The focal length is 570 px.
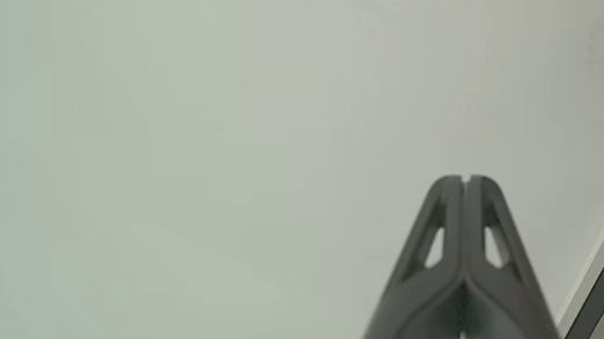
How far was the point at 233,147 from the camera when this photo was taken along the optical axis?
2.357 ft

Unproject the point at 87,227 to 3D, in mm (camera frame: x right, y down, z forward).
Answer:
(-253, 70, 787)

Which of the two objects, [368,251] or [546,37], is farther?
[368,251]

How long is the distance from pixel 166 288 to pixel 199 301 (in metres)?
0.045

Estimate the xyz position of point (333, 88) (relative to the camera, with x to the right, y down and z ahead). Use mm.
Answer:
(36, -95, 671)

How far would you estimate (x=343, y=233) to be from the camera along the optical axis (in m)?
0.751

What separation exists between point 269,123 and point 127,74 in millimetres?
157

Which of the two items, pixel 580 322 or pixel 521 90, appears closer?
pixel 521 90

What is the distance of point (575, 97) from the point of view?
63.2cm

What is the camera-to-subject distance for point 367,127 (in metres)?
0.686

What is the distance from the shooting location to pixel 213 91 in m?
0.693

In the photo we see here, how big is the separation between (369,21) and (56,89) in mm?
352

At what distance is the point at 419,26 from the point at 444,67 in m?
0.057

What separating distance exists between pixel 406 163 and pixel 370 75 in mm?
120

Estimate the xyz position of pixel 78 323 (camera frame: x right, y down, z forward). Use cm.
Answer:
(-28.5, 20.3, 85.3)

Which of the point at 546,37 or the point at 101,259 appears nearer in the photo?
the point at 546,37

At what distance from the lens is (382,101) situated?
66.8cm

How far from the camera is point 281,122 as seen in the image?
69.6 centimetres

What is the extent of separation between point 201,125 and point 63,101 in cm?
14.7

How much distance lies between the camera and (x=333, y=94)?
67.4 cm

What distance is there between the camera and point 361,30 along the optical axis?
63.8cm
